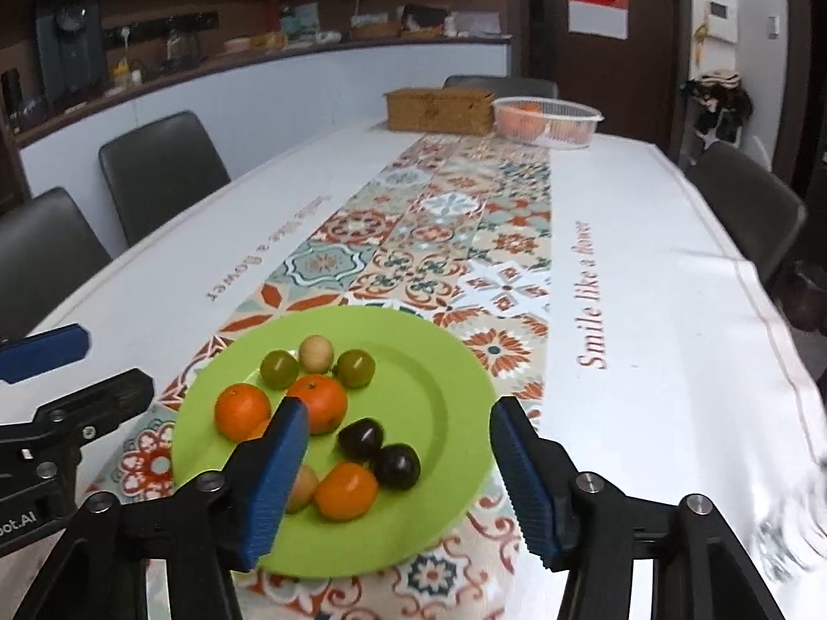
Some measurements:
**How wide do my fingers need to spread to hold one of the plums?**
0.026 m

